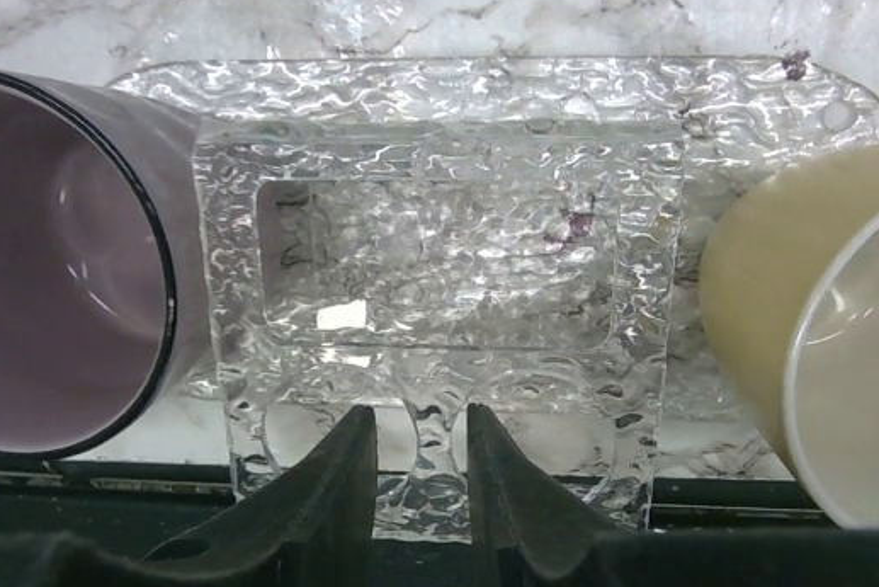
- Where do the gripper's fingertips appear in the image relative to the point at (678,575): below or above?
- Above.
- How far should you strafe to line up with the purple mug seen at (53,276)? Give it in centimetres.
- Left: 12.3 centimetres.
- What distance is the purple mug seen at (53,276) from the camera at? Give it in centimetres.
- 21.5 centimetres.
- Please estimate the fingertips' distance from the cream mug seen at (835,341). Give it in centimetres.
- 15.1 centimetres.
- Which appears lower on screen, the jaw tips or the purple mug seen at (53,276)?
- The jaw tips.
